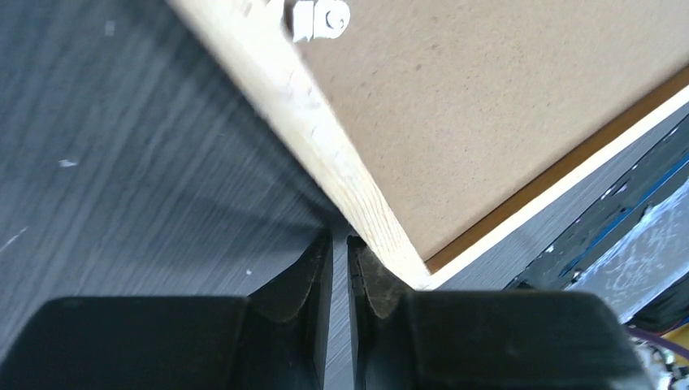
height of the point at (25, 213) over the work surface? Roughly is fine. Its height is 0.00 metres.
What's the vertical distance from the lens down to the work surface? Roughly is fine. It's 0.10 metres up.
